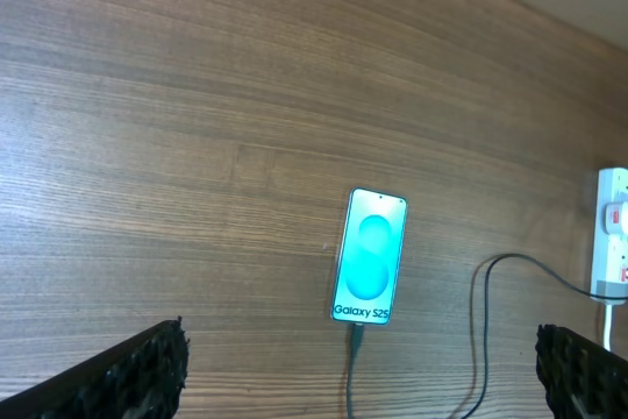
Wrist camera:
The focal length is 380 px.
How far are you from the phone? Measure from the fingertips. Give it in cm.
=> 32.3 centimeters.
